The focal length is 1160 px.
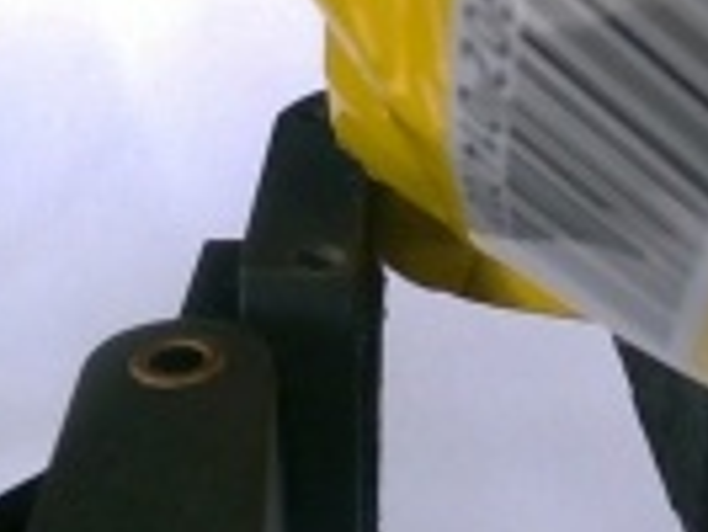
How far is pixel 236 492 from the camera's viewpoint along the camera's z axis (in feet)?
0.218

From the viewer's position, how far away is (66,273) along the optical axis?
301 millimetres

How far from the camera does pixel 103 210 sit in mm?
305

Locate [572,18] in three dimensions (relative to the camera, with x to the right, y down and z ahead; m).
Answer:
(0.010, -0.012, 0.054)

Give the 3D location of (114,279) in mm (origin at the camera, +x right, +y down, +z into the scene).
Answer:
(-59, 2, 293)

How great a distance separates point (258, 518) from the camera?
65 millimetres

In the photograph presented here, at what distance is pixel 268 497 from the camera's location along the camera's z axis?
0.218ft

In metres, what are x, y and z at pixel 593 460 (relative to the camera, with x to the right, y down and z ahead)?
(0.046, 0.036, 0.225)

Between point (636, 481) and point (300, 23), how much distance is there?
6.03 inches

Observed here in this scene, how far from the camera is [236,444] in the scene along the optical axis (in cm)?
7.0

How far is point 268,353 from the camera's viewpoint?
77mm

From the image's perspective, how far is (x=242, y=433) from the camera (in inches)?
2.78

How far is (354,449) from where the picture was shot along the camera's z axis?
86 mm
